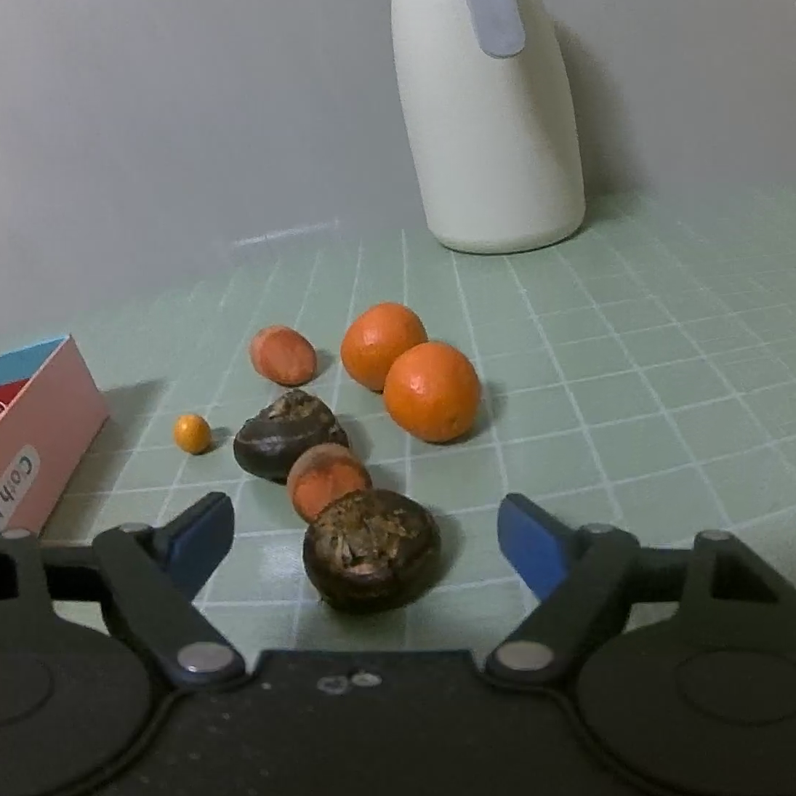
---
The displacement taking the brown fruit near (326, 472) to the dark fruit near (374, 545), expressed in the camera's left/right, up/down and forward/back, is 0.016 m right, 0.017 m down and 0.028 m back.
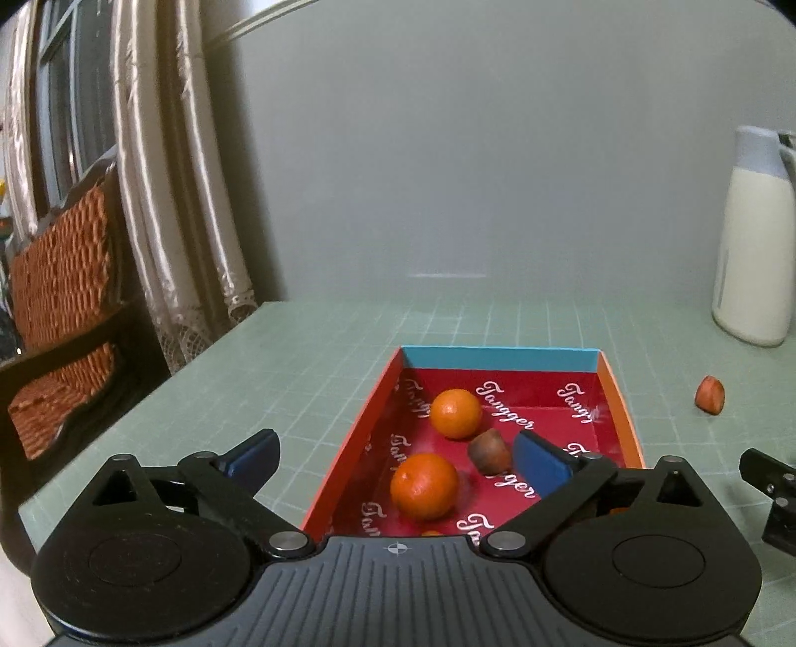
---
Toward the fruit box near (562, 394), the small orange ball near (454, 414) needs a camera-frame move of 0.094 m right, 0.009 m up and 0.019 m forward.
